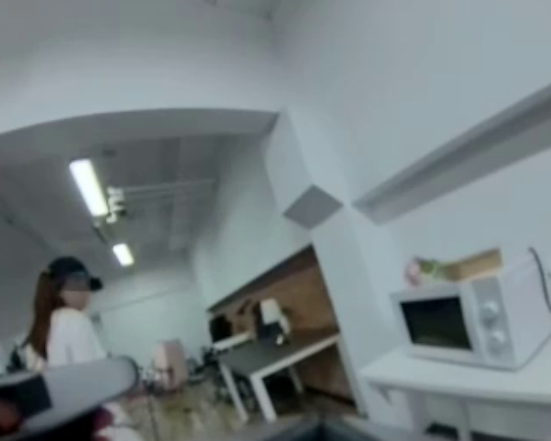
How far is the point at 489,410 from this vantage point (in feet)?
2.505

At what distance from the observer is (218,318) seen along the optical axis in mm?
4731

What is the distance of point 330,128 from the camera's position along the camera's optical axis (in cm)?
143.2

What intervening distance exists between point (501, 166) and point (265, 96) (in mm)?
1279

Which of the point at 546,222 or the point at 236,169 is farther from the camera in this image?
the point at 236,169

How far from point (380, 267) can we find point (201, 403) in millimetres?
3538

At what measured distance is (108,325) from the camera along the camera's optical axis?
5.333m

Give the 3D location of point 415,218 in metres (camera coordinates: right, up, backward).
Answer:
(0.671, 0.032, -1.167)

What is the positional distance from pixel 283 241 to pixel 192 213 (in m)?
3.083

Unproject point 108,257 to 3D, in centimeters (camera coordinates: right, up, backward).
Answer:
(-393.1, -68.7, -580.8)

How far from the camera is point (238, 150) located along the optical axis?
2.772m

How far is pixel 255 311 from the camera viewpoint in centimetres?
316.6

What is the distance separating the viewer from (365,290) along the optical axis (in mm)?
1274

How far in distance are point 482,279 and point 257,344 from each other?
2.318 meters

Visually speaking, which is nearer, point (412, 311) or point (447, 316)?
point (447, 316)

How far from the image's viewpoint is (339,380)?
6.238 ft

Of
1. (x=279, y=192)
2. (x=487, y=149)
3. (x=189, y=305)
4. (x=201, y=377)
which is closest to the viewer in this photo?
(x=487, y=149)

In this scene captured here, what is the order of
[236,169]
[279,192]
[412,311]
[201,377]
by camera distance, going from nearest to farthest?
[412,311], [279,192], [236,169], [201,377]

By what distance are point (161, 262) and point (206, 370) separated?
278.1 cm

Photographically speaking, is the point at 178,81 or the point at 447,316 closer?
the point at 447,316

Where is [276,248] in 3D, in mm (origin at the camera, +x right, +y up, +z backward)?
(5, -240, -2301)

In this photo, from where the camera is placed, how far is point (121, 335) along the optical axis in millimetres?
5338

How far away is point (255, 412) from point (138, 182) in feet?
11.755
